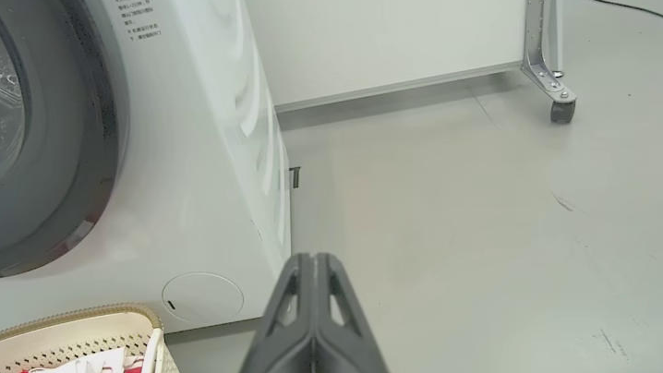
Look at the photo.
> Kindly provide the distance between the spot at pixel (x=117, y=173) and the spot at pixel (x=224, y=77). Report lengths in mm. A rough figure will do. Just the number.
148
> Kindly provide the distance between the spot at pixel (x=425, y=168) and the spot at pixel (x=660, y=41). Report lengths in mm. A rough figure will do. Just the number.
723
> Kindly provide the distance between the spot at pixel (x=346, y=190) and the spot at pixel (x=606, y=224). Report lengths in mm. A rough figure will do. Just the number.
413
